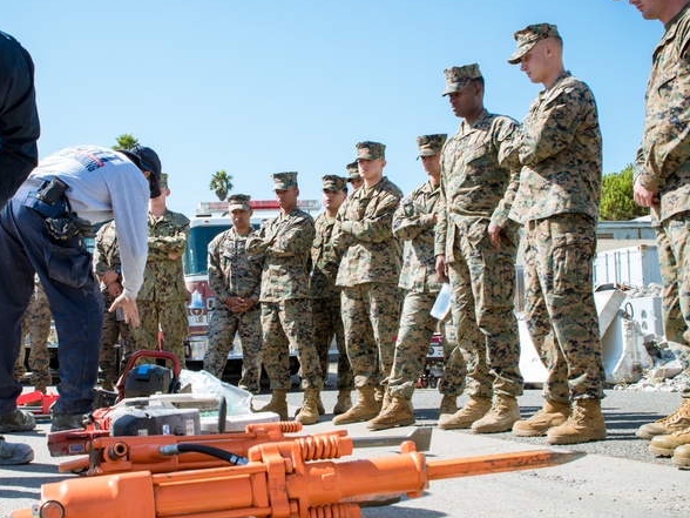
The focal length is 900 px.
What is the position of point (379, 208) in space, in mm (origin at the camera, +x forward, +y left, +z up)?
(7679, -285, 423)

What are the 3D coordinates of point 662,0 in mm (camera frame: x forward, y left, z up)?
(4591, -1535, 1254)

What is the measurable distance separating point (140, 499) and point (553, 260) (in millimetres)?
3332

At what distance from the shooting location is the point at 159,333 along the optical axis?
386 inches

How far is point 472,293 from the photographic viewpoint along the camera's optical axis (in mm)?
6354

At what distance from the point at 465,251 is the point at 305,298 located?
7.90ft

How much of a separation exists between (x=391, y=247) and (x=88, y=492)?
5.28 metres

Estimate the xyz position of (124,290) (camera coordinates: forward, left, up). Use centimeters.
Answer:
(505, 125, -18)

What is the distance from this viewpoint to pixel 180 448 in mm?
2699

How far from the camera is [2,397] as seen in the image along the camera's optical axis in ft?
17.6

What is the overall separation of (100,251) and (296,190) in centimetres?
241

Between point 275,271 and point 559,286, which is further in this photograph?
point 275,271

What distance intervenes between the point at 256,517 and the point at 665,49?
124 inches

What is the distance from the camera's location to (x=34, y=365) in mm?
10007

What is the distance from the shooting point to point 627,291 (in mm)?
13255

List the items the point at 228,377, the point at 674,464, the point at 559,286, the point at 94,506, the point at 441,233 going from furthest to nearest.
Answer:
the point at 228,377 → the point at 441,233 → the point at 559,286 → the point at 674,464 → the point at 94,506

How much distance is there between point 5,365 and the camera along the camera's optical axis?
5.20 meters

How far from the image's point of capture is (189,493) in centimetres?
242

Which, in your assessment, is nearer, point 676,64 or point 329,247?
point 676,64

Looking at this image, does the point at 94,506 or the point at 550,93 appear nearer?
the point at 94,506

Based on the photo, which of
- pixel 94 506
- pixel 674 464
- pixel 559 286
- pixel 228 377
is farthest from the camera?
pixel 228 377

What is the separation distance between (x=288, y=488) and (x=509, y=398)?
3.58 metres

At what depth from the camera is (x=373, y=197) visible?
7846mm
